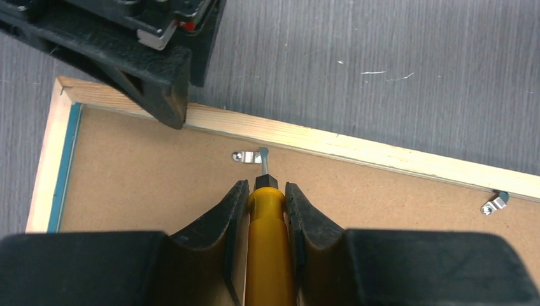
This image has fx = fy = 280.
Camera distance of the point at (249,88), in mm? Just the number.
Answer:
201
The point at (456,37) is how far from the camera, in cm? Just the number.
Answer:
19.8
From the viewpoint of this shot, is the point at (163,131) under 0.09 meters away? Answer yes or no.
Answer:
No
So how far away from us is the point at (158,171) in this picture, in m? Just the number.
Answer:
0.194
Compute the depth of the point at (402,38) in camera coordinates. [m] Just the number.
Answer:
0.199
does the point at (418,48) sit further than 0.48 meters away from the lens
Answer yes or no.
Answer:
No
